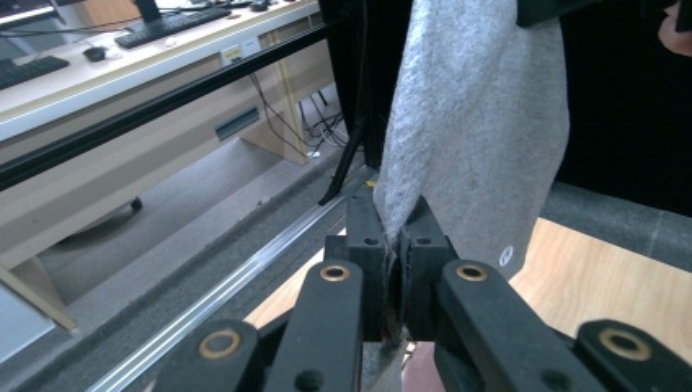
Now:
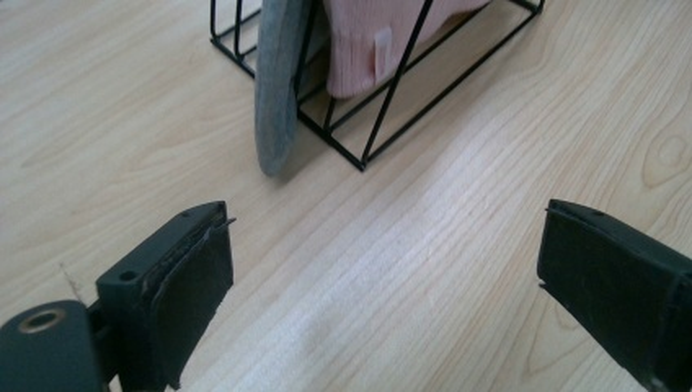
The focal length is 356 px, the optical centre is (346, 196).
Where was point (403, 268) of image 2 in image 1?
out of view
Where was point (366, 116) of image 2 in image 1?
out of view
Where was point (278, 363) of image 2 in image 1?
out of view
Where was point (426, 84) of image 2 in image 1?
out of view
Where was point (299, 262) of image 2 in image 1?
out of view
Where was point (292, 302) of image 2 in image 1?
out of view
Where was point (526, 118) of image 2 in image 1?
out of view
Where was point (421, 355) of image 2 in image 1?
out of view
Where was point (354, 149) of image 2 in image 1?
out of view
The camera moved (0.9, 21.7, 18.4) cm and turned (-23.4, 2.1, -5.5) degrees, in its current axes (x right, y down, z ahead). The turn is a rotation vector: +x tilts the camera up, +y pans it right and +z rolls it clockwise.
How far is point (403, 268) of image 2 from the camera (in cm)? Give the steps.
Same point in image 1: out of view, so can't triangulate
Depth by eye ≈ 18.3 cm
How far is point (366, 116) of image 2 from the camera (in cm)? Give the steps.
Same point in image 1: out of view, so can't triangulate
Depth by eye ≈ 22.7 cm
